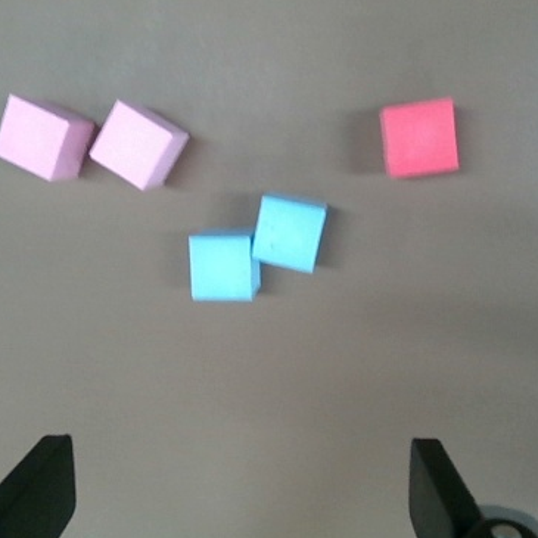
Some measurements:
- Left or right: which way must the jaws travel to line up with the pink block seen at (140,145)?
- Left
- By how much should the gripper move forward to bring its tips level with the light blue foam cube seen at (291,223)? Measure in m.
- 0.380 meters
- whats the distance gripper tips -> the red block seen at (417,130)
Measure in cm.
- 40.6 centimeters
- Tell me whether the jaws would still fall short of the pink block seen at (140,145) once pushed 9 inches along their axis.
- Yes
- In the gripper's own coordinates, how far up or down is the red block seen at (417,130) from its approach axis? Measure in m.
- 0.142 meters up
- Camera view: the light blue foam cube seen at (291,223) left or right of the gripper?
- Right
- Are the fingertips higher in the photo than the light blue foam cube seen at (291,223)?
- No
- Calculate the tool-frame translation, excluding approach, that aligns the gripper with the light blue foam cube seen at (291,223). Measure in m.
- 0.022 meters to the right, 0.059 meters up
